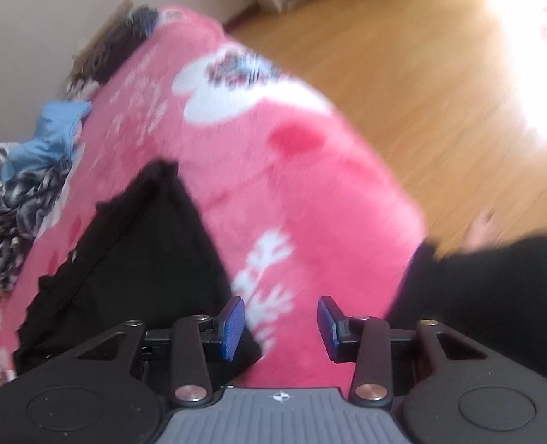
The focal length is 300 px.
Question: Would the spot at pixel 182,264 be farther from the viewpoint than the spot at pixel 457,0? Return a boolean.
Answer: false

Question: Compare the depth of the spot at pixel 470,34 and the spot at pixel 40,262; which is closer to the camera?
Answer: spot at pixel 40,262

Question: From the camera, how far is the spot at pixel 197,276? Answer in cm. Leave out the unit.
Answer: 23.2

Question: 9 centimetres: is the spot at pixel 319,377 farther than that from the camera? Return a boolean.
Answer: true

